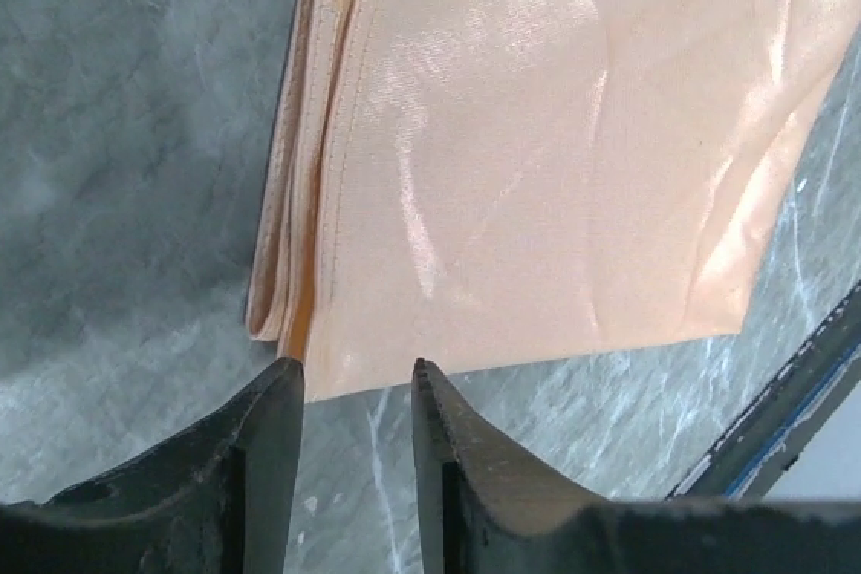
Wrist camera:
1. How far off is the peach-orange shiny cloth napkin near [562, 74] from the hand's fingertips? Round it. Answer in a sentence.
The peach-orange shiny cloth napkin near [562, 74] sits 12 cm from the gripper's fingertips.
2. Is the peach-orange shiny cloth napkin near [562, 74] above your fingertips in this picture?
Yes.
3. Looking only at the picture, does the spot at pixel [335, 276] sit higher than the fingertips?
Yes.
